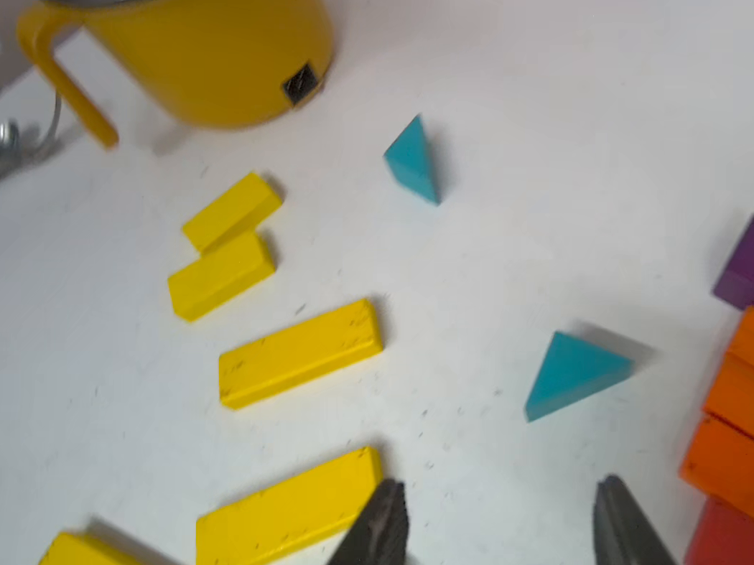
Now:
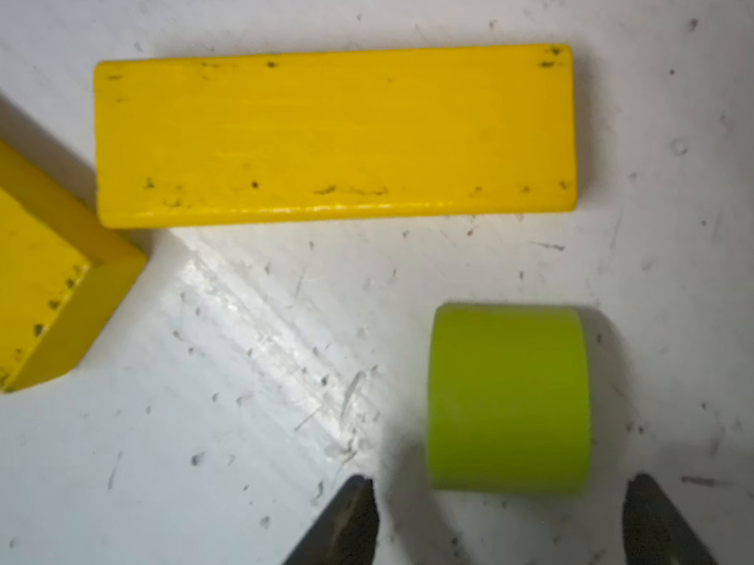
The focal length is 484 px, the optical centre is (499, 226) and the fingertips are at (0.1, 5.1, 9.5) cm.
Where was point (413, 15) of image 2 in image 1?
[318, 450]
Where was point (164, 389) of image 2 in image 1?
out of view
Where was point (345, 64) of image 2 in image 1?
[289, 483]
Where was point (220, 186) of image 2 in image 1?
[243, 552]
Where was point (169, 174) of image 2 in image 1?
[224, 554]
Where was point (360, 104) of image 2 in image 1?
[295, 497]
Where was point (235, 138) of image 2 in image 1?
[249, 529]
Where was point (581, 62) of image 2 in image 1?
[382, 446]
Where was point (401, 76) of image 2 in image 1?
[310, 480]
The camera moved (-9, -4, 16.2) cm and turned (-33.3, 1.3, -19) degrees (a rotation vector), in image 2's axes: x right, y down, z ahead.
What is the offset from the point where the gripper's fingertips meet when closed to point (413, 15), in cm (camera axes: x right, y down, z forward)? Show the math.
Same point in image 1: (318, 450)
Lens distortion: small
Without the rotation = (318, 450) rotated by (33.3, -1.3, 19) degrees = (300, 90)
Parallax in x = 300 - 413 = -113 px
Pixels from centre = 300 - 499 = -199 px
Depth = (focal length · move right - pixels from centre · move ahead) / parallax = (484 · (-9) - (-199) · 16.2) / (-113) = (-4356 - (-3223.8)) / (-113) = -1132.2 / (-113) = 10.0 cm
Right of the camera ≈ -1.8 cm
Down from the camera ≈ -4.1 cm
From the fingertips = (right, down, depth) - fingertips = (-1.8, -4.1, 10.0) - (0.1, 5.1, 9.5) = (-1.9, -9.2, 0.5) cm
Between the fingers? no
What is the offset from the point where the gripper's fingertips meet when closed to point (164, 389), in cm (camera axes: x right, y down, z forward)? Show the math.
Same point in image 1: out of view, so can't triangulate
Depth by eye ≈ 10.3 cm
Right of the camera ≈ -7.1 cm
Down from the camera ≈ 3.2 cm
From the fingertips = (right, down, depth) - fingertips = (-7.1, 3.2, 10.3) - (0.1, 5.1, 9.5) = (-7.2, -1.9, 0.8) cm
Between the fingers? no
